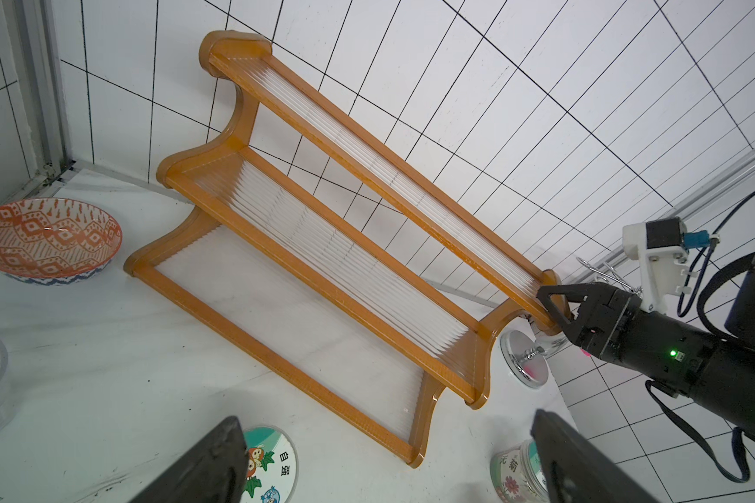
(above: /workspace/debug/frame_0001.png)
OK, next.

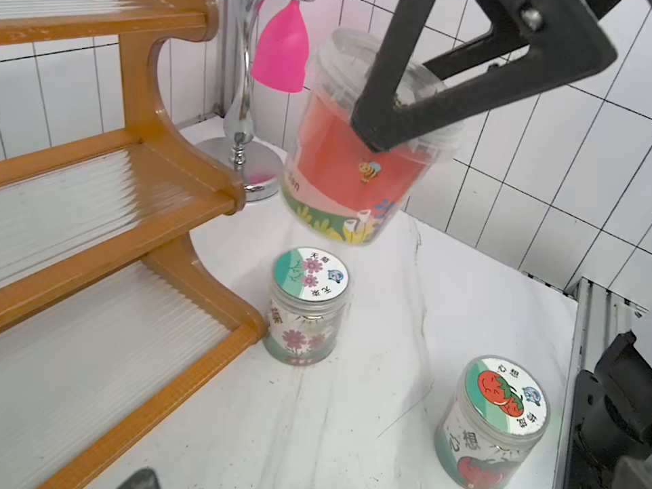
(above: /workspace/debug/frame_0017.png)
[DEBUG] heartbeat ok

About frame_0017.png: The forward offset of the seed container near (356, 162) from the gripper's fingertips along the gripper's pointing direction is 114 millimetres.
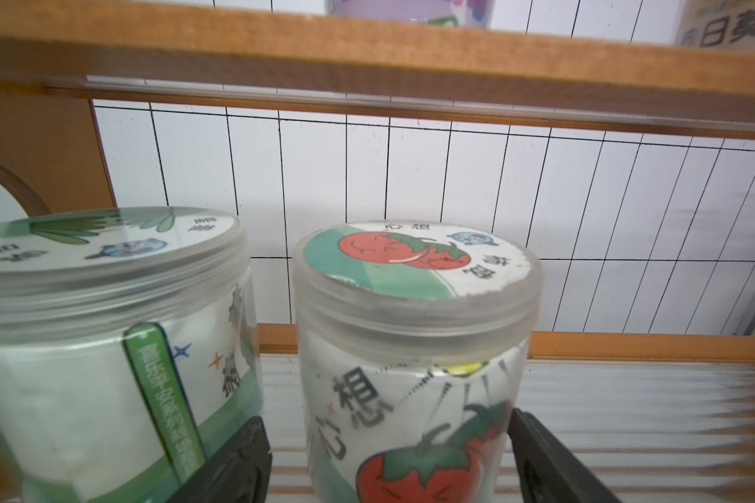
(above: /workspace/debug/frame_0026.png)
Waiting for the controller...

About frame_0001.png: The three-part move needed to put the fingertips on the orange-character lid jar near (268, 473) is 112 millimetres to the left, 215 millimetres down and 105 millimetres forward.
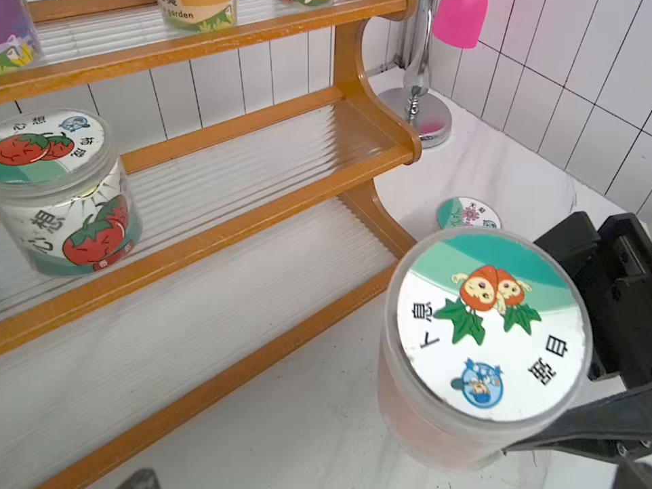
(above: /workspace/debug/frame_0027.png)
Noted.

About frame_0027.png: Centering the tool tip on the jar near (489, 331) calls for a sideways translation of 41 millimetres to the right.
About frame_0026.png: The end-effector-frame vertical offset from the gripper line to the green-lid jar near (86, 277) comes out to 52 millimetres up.
